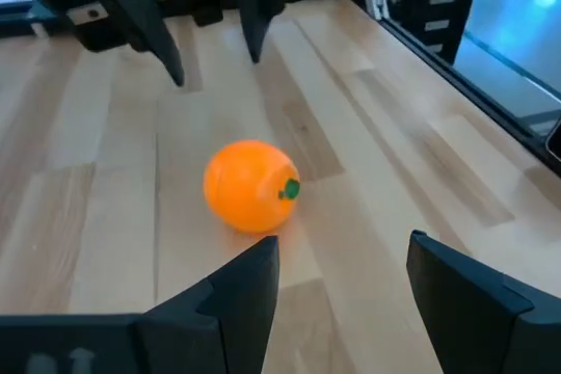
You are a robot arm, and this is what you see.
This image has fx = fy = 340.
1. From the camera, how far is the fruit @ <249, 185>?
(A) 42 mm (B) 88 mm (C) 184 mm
C
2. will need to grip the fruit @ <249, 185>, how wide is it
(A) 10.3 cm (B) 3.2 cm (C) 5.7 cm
C
